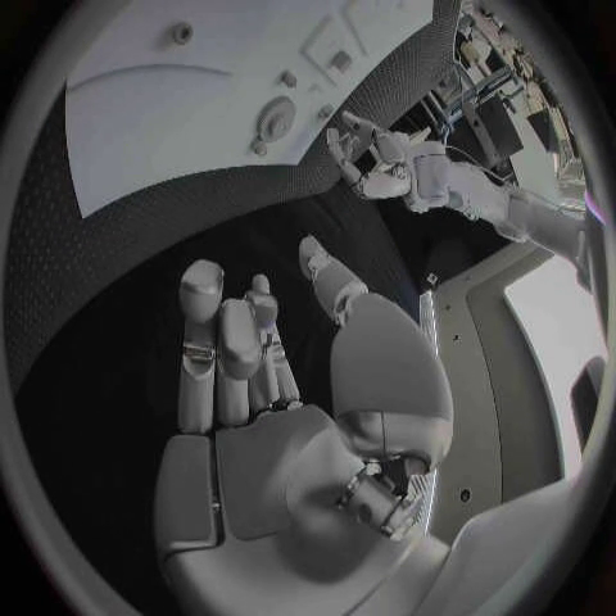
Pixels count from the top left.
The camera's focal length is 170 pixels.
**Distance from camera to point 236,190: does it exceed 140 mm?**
yes

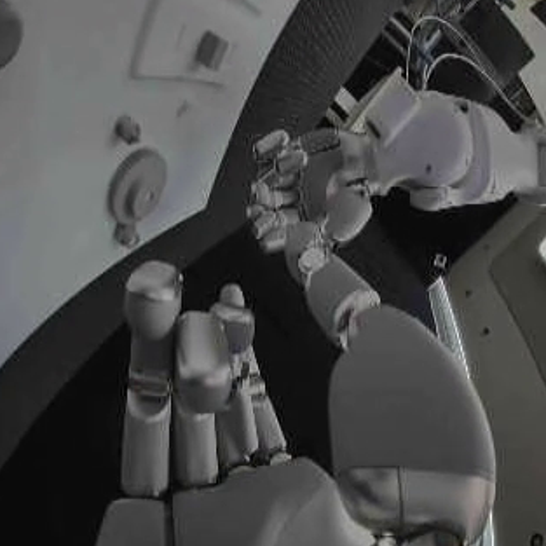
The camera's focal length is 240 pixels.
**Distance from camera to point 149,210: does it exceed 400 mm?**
no

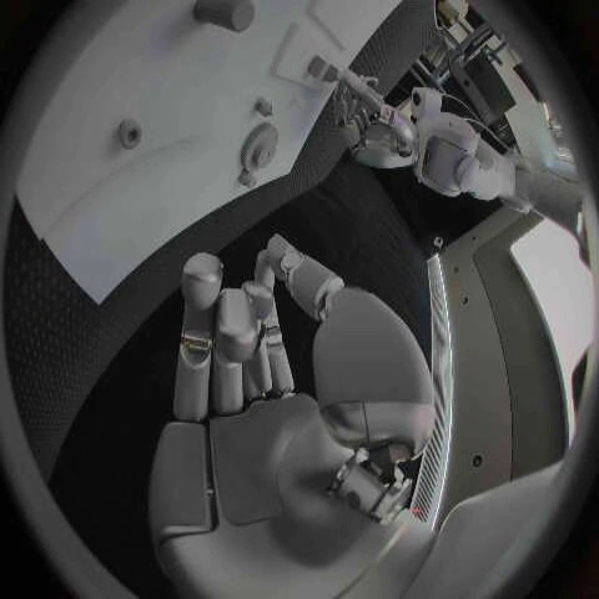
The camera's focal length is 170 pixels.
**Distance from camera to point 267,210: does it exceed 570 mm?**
no

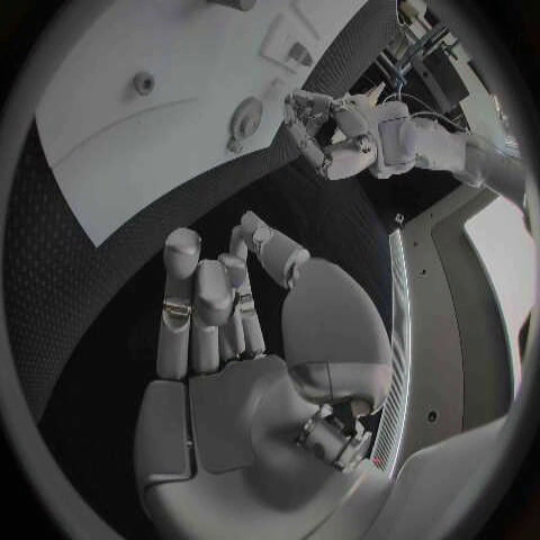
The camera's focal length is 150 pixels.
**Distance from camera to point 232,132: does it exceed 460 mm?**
no

